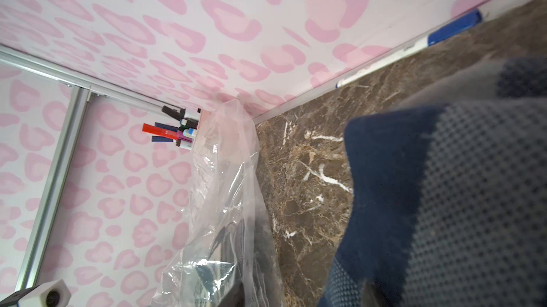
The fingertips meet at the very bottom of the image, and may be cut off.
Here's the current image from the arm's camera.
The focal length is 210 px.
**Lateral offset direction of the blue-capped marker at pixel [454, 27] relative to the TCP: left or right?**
Right.

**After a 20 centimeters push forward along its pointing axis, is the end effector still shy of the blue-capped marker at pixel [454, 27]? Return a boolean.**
False

